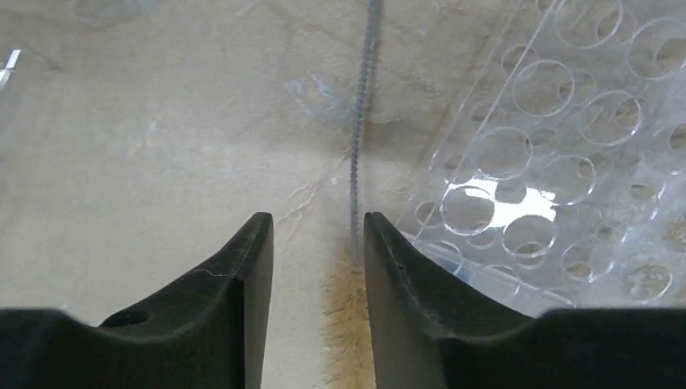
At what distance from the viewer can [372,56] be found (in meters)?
0.16

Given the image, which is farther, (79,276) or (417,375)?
(79,276)

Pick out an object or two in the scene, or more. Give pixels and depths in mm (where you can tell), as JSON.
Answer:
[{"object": "wire tube brush", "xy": [362, 80]}, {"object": "tube rack", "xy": [624, 115], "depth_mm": 159}, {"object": "clear rack", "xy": [624, 80]}]

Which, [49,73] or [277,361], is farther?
[277,361]

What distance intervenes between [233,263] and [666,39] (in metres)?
0.14

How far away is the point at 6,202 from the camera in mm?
194

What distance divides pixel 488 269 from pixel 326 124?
8.2cm

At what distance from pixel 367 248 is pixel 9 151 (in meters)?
0.14

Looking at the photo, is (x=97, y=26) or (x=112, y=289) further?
(x=112, y=289)

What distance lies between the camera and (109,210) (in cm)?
19.2

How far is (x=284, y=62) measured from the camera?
0.16 m

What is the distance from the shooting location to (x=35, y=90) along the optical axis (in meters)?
0.17

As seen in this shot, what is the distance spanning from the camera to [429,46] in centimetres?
15.4

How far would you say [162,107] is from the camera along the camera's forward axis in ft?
0.56

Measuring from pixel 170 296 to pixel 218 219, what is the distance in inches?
4.20

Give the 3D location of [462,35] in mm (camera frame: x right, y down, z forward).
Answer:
(36, -48, 152)

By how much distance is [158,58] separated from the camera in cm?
16.2

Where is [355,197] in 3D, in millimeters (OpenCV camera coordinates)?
(4, 1, 181)
